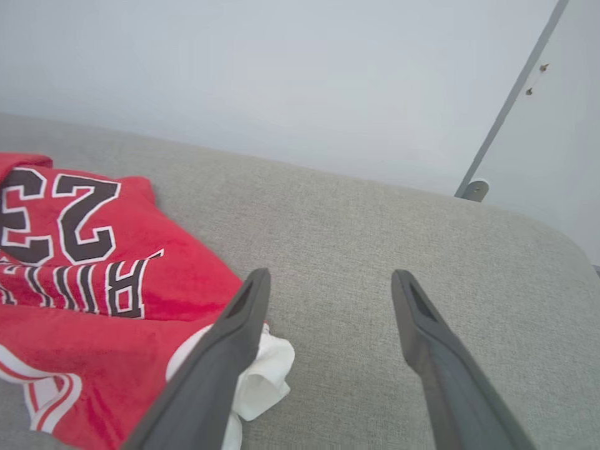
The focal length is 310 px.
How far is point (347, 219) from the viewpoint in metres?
0.35

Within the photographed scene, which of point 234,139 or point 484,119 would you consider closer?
point 484,119

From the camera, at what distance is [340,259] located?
0.31 meters

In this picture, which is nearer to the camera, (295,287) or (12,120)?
(295,287)

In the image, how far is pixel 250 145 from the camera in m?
0.59

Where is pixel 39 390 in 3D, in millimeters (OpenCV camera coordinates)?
(-177, 113, 219)

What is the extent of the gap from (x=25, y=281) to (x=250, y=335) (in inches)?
8.83

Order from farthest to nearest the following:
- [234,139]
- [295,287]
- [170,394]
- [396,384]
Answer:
[234,139], [295,287], [396,384], [170,394]

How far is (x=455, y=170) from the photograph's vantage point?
53.5 cm

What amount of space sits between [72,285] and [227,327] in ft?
0.66

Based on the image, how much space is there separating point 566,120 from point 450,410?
2.139 feet

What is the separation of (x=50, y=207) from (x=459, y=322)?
348 mm

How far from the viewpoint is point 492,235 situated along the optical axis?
357 millimetres

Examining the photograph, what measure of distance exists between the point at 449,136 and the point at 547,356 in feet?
1.18

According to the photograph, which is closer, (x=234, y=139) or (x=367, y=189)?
(x=367, y=189)

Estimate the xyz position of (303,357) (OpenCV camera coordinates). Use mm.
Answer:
(3, 102, 241)

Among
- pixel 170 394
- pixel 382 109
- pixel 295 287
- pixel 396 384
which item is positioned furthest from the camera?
pixel 382 109

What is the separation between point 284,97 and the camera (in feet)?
1.69

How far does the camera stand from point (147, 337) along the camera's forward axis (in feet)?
0.64

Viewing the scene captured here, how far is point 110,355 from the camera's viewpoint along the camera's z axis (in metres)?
0.20

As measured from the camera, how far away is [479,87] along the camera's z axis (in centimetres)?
43.3

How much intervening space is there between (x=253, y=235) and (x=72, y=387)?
0.18 metres

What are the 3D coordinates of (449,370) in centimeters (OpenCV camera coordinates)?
(3.4, 3.3, 6.8)
